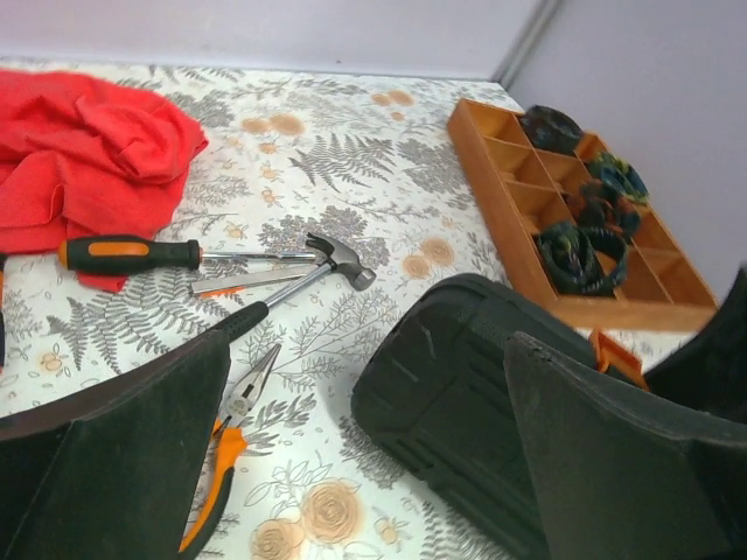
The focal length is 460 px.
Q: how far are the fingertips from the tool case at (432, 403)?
It's 15.3 cm.
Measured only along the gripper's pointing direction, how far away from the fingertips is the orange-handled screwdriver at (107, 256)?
Still 14.6 cm.
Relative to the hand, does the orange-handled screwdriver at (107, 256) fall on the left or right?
Should be left.
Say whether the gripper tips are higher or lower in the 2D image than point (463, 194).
In the 2D image, the gripper tips appear lower than point (463, 194).
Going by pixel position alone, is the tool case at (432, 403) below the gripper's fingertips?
Yes.
